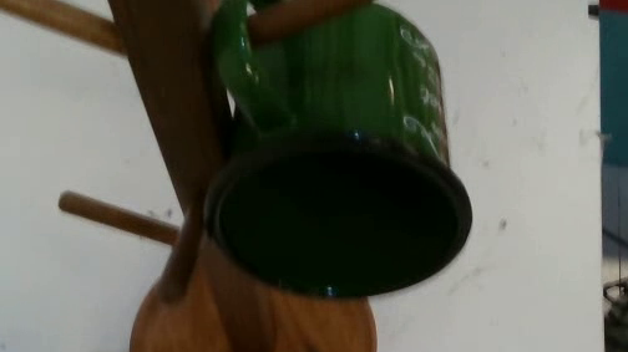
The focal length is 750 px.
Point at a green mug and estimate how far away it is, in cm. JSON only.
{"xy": [339, 200], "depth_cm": 29.1}
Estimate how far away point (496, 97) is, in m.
0.574
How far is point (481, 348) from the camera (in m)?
0.481
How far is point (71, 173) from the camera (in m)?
0.530
